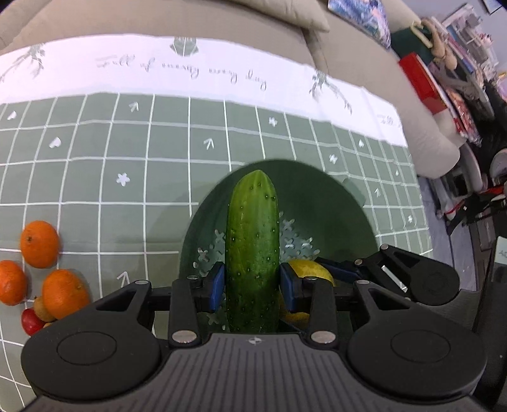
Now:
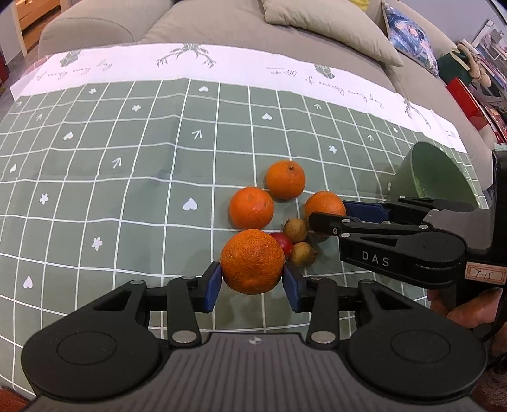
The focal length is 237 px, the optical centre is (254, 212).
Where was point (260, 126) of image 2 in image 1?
[43, 160]
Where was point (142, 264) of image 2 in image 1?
out of view
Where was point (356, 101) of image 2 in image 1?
[214, 85]
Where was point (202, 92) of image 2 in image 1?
[9, 121]
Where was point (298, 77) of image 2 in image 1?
[132, 64]
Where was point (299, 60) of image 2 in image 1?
[156, 36]
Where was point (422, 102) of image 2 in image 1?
[351, 77]
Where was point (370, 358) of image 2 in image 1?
on the gripper
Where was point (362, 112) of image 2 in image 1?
[216, 100]
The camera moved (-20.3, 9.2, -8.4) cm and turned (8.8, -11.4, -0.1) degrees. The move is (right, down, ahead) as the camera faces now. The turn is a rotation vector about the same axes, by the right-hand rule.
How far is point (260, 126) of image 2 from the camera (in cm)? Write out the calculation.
In image 1: (43, 160)
Lens distortion: too large to triangulate
Depth by eye ~ 31.2 cm
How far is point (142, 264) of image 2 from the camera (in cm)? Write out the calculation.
In image 1: out of view, so can't triangulate
Depth by eye ~ 20.1 cm
